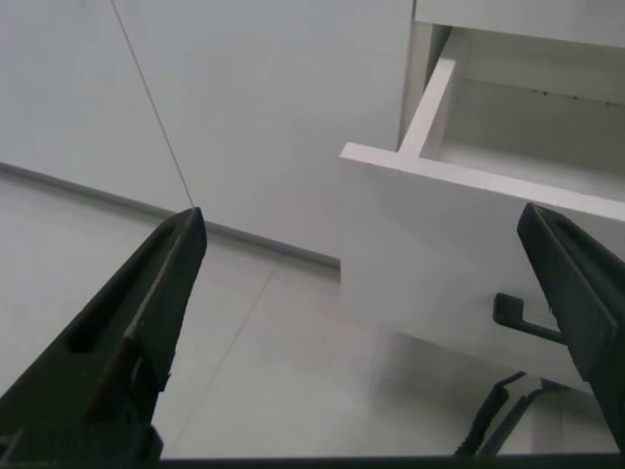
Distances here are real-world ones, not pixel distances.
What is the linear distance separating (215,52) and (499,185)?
1.350ft

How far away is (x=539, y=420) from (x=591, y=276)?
674 mm

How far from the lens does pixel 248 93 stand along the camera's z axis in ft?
1.868

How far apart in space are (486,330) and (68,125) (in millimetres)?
759

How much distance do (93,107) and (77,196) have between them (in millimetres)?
385

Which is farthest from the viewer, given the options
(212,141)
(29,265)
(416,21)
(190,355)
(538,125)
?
(29,265)

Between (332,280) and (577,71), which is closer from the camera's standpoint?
(577,71)

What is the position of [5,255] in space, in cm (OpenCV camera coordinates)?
(-64.4, 4.5, 93.0)

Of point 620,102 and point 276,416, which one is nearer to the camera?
point 620,102

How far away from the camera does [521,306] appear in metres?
0.320

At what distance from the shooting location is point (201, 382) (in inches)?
29.08

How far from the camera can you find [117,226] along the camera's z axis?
96.2 centimetres

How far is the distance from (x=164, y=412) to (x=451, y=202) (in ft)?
2.063

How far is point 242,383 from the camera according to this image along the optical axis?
73.2 cm

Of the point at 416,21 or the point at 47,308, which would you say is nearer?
the point at 416,21

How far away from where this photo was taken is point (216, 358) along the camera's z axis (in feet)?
2.505

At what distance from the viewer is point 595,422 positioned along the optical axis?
0.634m

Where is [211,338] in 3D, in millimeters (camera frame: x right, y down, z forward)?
(-184, 186, 788)

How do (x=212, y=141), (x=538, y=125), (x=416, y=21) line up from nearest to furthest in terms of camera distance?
(x=416, y=21), (x=538, y=125), (x=212, y=141)

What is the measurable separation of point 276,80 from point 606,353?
1.669ft

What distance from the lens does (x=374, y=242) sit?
34.2 cm

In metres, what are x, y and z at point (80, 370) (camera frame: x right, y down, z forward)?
(-0.040, 0.024, 0.076)

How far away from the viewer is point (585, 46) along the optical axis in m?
0.554
